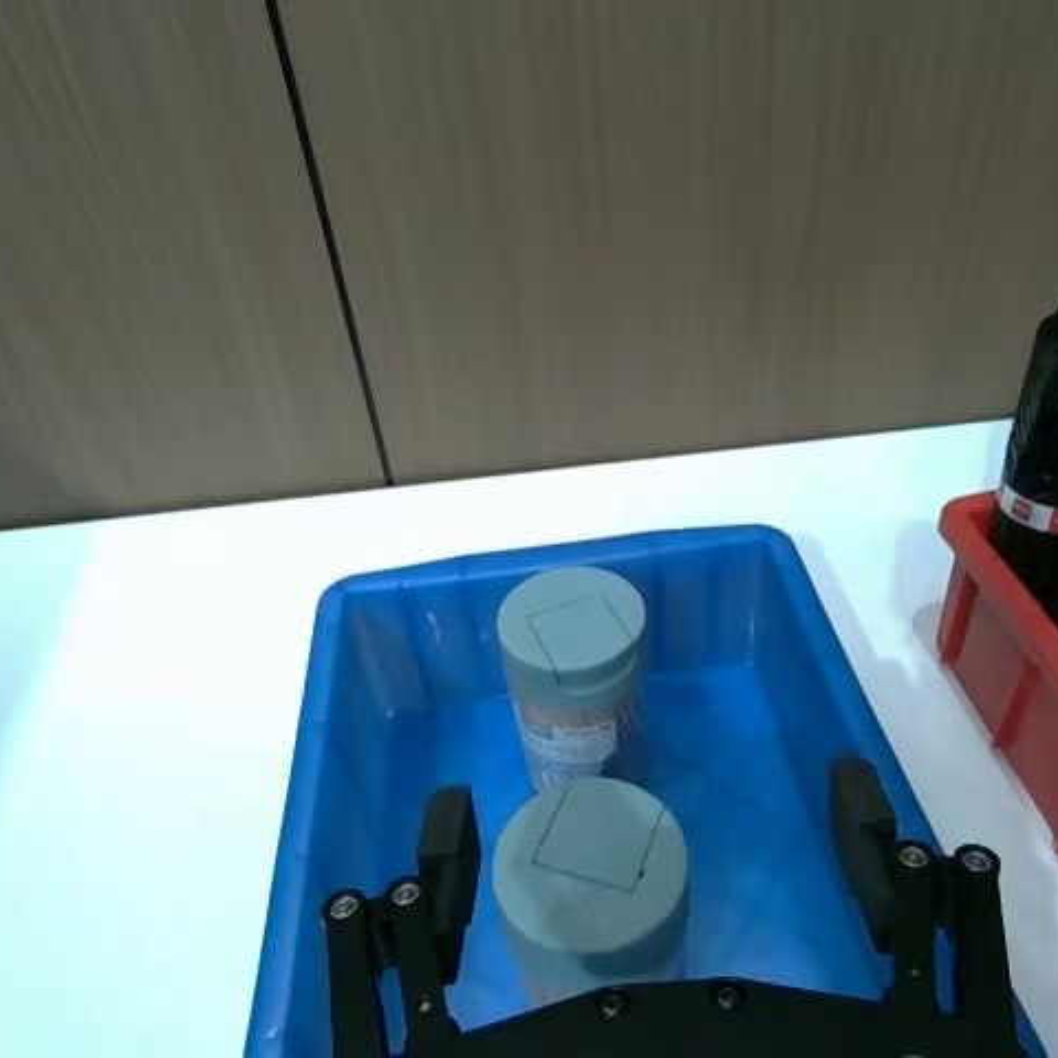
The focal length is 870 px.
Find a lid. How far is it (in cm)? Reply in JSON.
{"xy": [571, 627], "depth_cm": 27.8}
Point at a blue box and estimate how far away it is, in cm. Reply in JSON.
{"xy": [752, 704], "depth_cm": 35.3}
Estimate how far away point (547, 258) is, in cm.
43.6
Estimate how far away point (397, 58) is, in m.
0.374
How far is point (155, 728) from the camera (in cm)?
36.4
